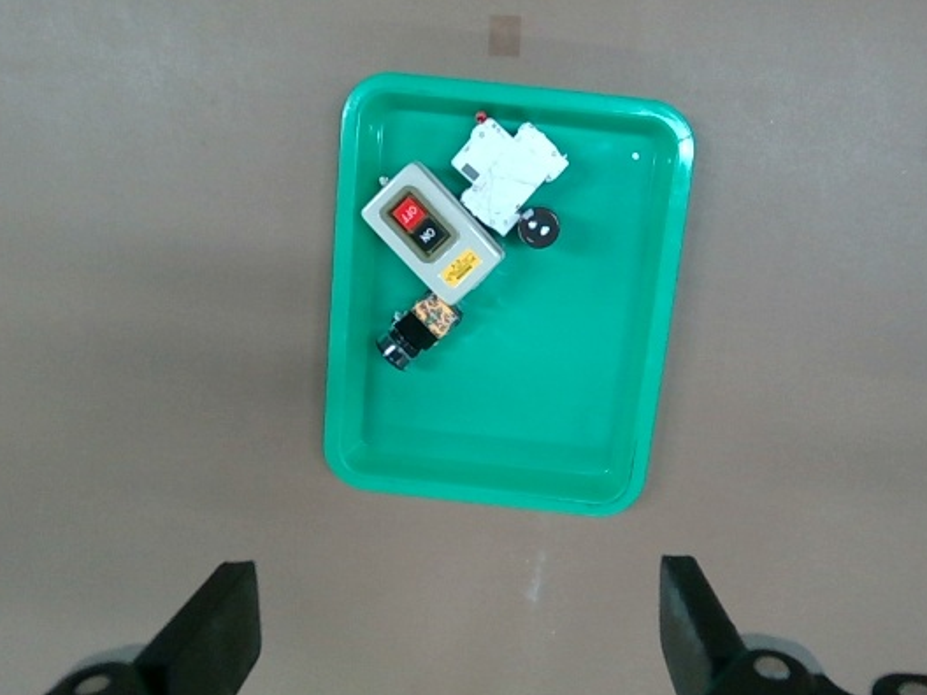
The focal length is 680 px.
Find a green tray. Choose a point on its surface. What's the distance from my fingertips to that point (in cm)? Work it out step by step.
Where the fingertips would meet: at (463, 572), depth ~ 16.4 cm
Green tray: at (529, 411), depth ~ 57.3 cm
Forward = object depth - fingertip depth = 57.3 - 16.4 = 40.9 cm
Right of the fingertips ~ 3.0 cm
Down from the fingertips ~ 1.9 cm
Straight-line distance = sqrt(forward**2 + right**2 + down**2) = sqrt(40.9**2 + 3.0**2 + 1.9**2) = 41.1 cm
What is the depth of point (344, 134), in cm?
50.6
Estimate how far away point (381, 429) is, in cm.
58.0
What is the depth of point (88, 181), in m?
0.550
